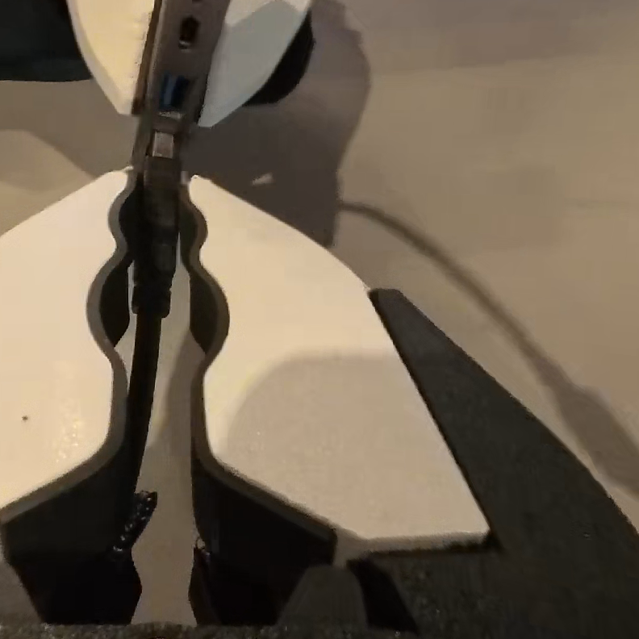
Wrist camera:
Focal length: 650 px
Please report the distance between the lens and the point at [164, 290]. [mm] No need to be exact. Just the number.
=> 126
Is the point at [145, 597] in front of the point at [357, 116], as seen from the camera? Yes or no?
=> yes
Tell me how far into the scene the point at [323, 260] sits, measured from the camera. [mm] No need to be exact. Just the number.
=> 104
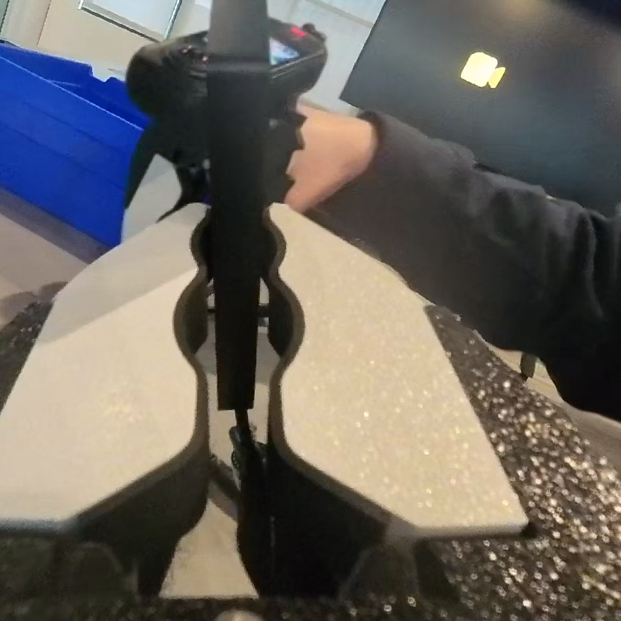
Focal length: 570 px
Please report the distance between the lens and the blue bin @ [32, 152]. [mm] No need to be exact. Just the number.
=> 428
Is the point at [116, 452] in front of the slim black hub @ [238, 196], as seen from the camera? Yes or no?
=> yes
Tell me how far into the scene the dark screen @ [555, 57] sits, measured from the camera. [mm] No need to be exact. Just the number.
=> 2644
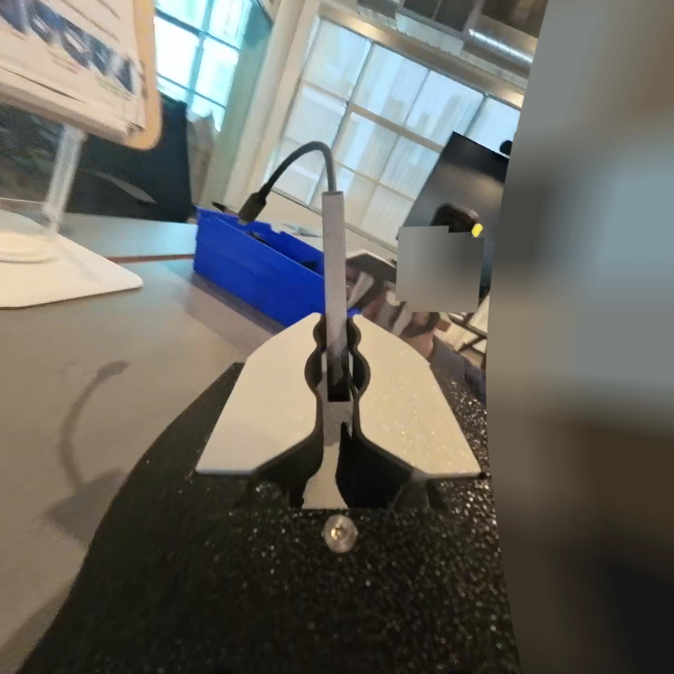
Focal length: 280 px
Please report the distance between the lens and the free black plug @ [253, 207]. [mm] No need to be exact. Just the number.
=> 201
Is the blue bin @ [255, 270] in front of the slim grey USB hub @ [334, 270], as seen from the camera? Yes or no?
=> no
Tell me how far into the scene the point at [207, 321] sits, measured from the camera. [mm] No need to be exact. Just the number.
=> 366
